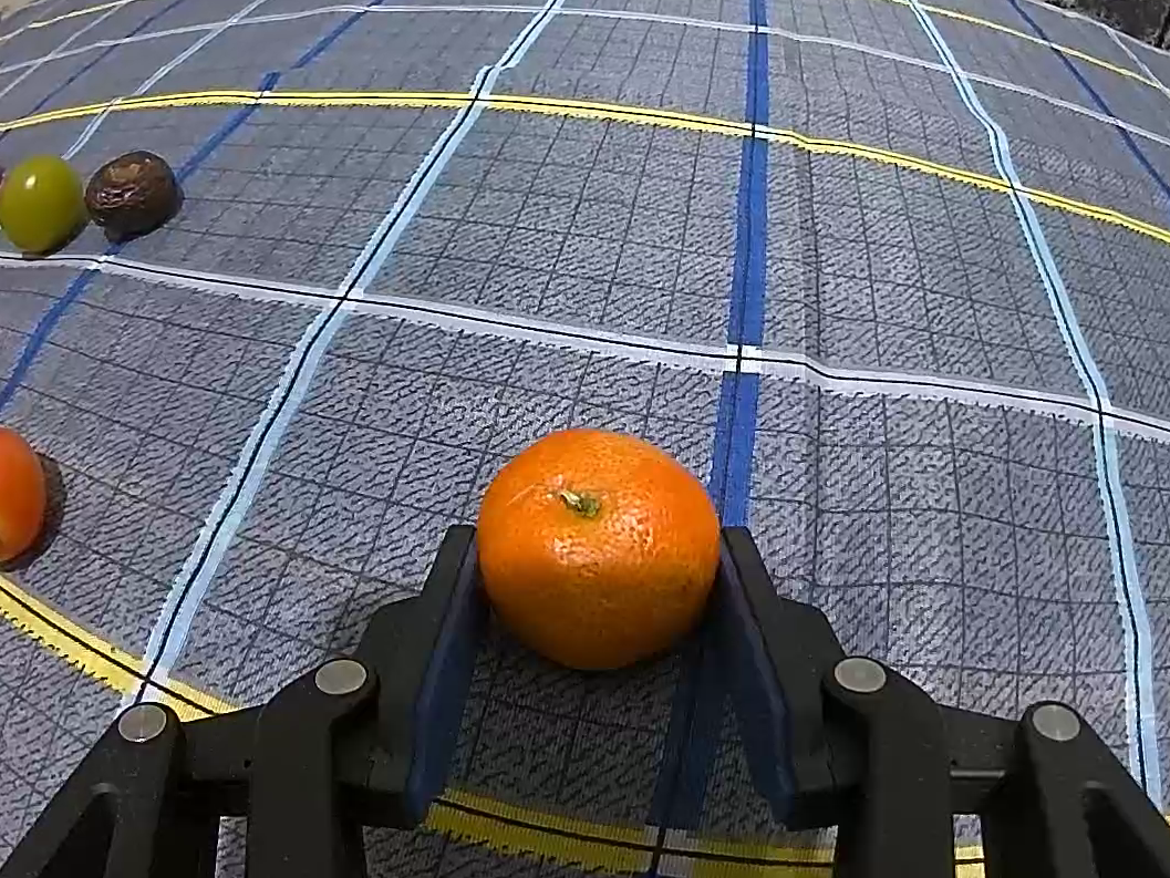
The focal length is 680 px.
Could you check if the green fruit at (43, 194) is to the left or right of the orange at (597, 534) in this image?
Left
in this photo, which way does the orange at (597, 534) have to slide to end up at the dark fruit at (135, 194): right or left?
Left
Is the orange at (597, 534) too wide for a 2.3 centimetres grip? Answer yes or no.
Yes
in terms of distance from the camera, is the dark fruit at (135, 194) farther or closer than the orange at (597, 534)?
Farther
The green fruit at (43, 194) stays put while the orange at (597, 534) is moved to it. Is that move closer to the camera or farther from the camera?
Farther
Answer down or up: on screen, which way is the dark fruit at (135, 194) from the orange at (597, 534)?
Up
